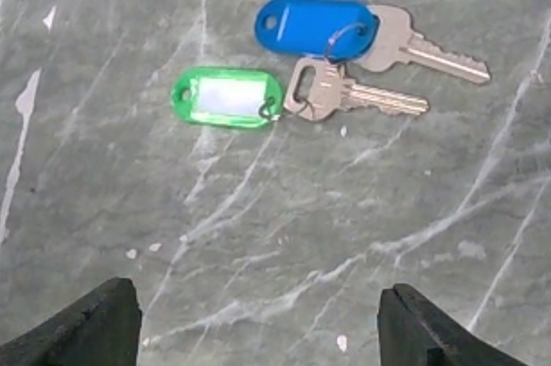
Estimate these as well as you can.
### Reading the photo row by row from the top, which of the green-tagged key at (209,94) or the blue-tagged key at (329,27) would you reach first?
the blue-tagged key

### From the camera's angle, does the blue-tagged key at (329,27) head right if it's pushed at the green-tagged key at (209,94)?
no

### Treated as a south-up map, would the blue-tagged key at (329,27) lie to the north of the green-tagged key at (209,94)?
no

